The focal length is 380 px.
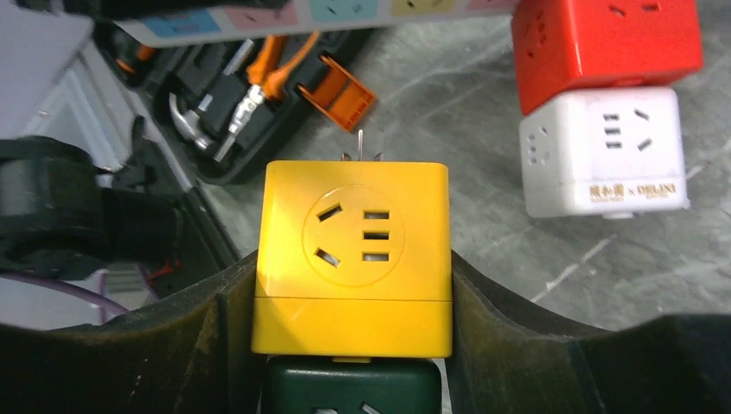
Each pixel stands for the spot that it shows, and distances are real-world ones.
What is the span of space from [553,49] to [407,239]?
5.09 inches

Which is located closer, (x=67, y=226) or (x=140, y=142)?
(x=67, y=226)

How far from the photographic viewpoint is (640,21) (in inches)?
6.42

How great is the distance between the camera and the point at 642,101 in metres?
0.171

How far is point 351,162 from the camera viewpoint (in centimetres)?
11.7

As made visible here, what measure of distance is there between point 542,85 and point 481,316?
0.484 ft

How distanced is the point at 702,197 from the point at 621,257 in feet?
0.172

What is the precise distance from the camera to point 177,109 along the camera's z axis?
34.6 cm

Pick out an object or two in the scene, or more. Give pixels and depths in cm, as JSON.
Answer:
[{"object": "green cube", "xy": [349, 383], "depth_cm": 10.4}, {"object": "yellow cube adapter", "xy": [353, 233], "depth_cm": 11.1}, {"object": "white cube", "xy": [603, 151], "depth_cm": 17.3}, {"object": "red cube", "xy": [603, 48], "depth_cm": 16.3}]

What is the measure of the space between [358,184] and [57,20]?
1.720ft

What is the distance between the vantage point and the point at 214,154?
12.98 inches

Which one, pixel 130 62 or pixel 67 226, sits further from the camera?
pixel 130 62

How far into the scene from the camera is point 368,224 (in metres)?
0.111

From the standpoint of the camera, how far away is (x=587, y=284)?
0.721 ft

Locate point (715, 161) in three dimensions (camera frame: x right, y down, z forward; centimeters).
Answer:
(18.9, -2.4, 20.4)

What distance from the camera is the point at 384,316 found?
0.105 meters

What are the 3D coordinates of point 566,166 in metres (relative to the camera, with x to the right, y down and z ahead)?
(0.093, -0.019, 0.177)

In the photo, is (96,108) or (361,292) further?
(96,108)
